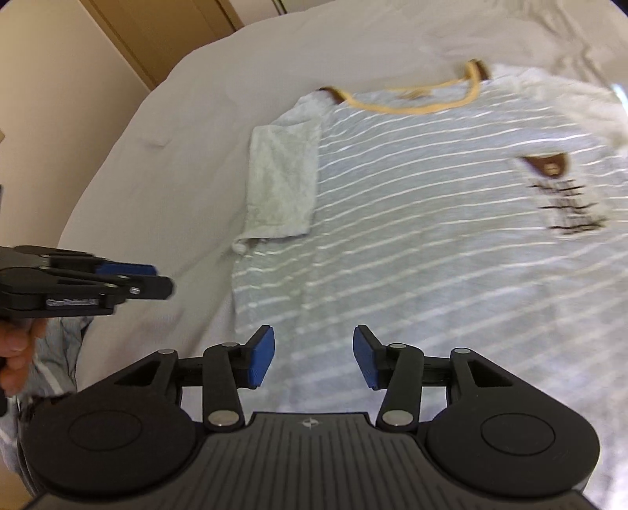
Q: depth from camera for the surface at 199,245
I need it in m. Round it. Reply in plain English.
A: The camera sees the surface at 199,245 at a depth of 0.31m.
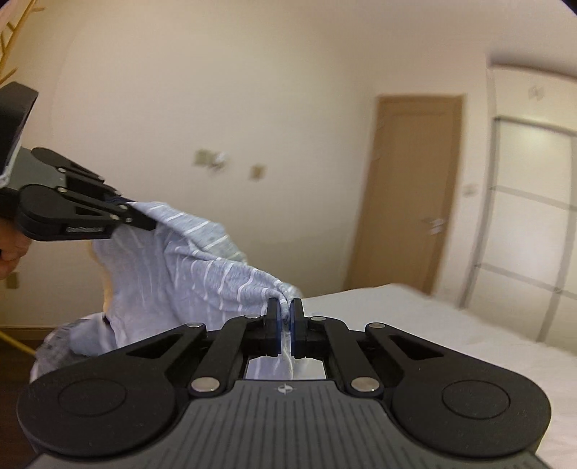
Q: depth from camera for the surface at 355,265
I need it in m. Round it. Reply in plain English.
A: The camera sees the surface at 355,265 at a depth of 2.41m.
